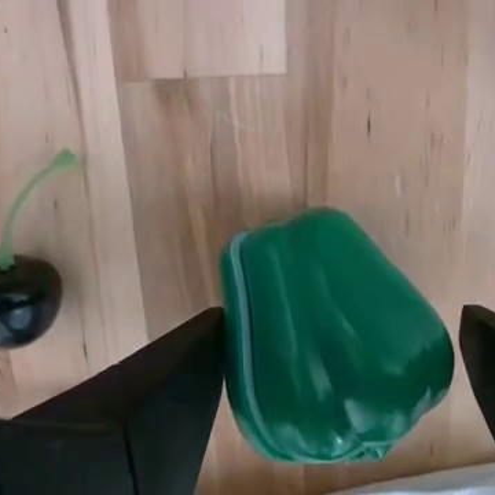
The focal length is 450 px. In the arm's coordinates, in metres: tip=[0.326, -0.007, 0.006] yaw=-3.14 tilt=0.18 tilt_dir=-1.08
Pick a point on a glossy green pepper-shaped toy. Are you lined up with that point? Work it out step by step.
Glossy green pepper-shaped toy: pixel (330, 337)
Spot straight below the gripper: (350, 325)
Gap right in the image ≈ -0.004 m
Gap up in the image ≈ 0.004 m
Image right, in the arm's axes = (cos(yaw), sin(yaw)) = (cos(-3.14), sin(-3.14)) = (-1.000, -0.002)
Image up, in the arm's axes = (-sin(yaw), cos(yaw)) = (0.002, -1.000)
Move = gap right × image right + gap up × image up = -0.004 × (-1.000, -0.002) + 0.004 × (0.002, -1.000) = (0.004, -0.004) m
New position = tip + move = (0.326, -0.007) + (0.004, -0.004) = (0.330, -0.011) m
Distance to move = √(0.004² + (-0.004)²) = 0.006 m
Lined up (within 0.02 m)? 0.006 < 0.02, so yes
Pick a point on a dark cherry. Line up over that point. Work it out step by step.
Dark cherry: pixel (3, 299)
Spot straight below the gripper: (350, 325)
Gap right in the image ≈ -0.085 m
Gap up in the image ≈ 0.005 m
Image right, in the arm's axes = (cos(yaw), sin(yaw)) = (cos(-3.14), sin(-3.14)) = (-1.000, -0.002)
Image up, in the arm's axes = (-sin(yaw), cos(yaw)) = (0.002, -1.000)
Move = gap right × image right + gap up × image up = -0.085 × (-1.000, -0.002) + 0.005 × (0.002, -1.000) = (0.085, -0.005) m
New position = tip + move = (0.326, -0.007) + (0.085, -0.005) = (0.411, -0.012) m
Distance to move = √(0.085² + (-0.005)²) = 0.085 m
Lined up before the move (within 0.02 m)? 0.085 ≥ 0.02, so no
